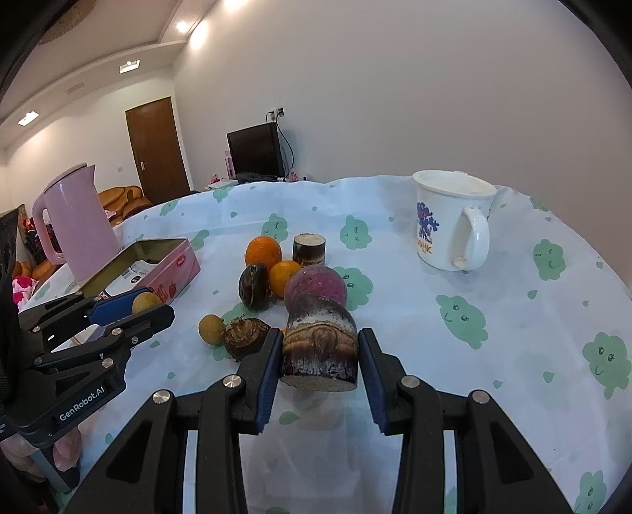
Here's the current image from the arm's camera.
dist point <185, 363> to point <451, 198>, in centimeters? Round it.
Just about 29 cm.

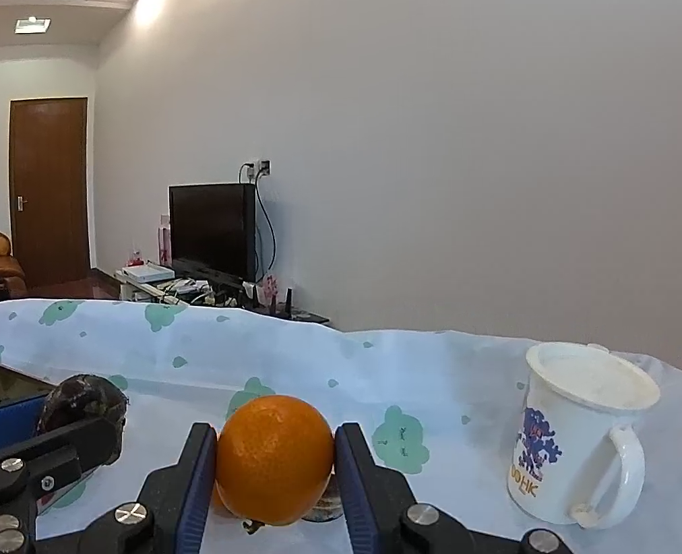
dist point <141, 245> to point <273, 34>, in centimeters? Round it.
Just about 194 cm.

